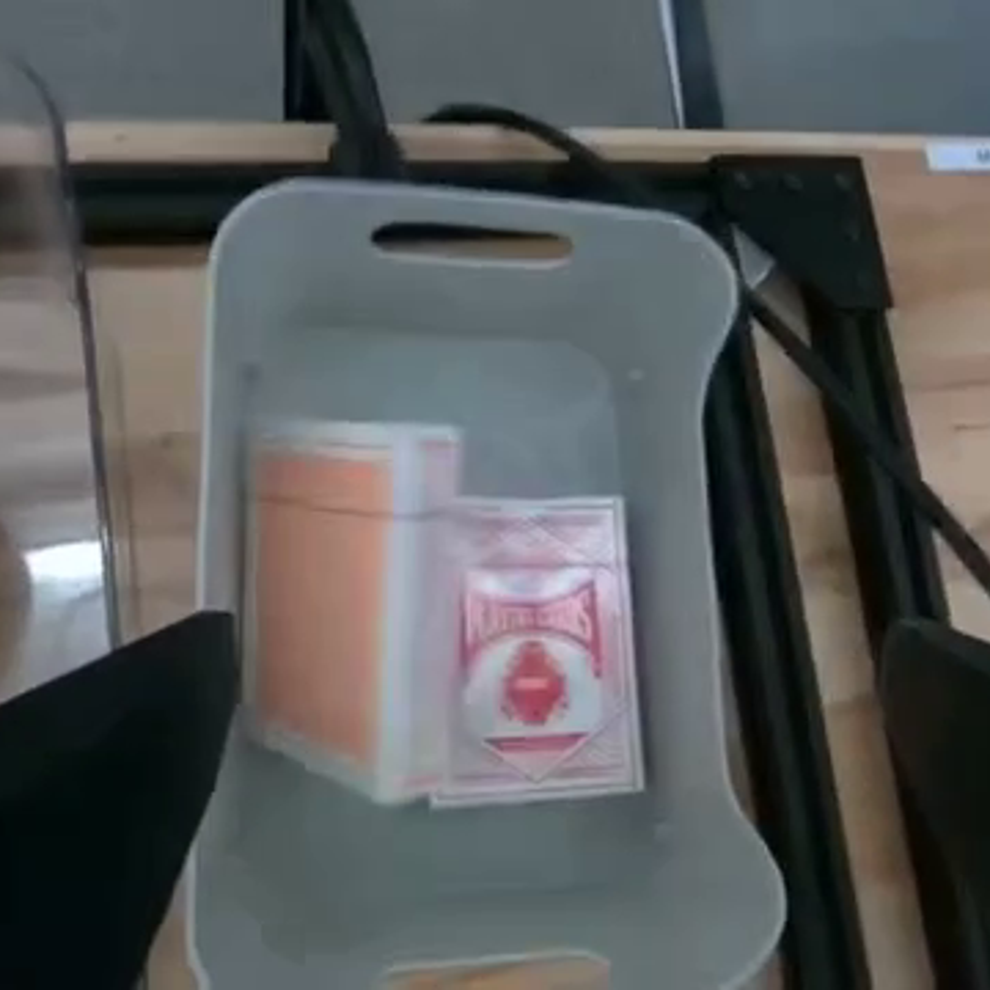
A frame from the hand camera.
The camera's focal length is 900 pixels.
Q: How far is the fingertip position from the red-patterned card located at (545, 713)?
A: 15.5 cm
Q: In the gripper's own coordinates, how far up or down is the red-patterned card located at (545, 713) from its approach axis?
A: 9.3 cm down
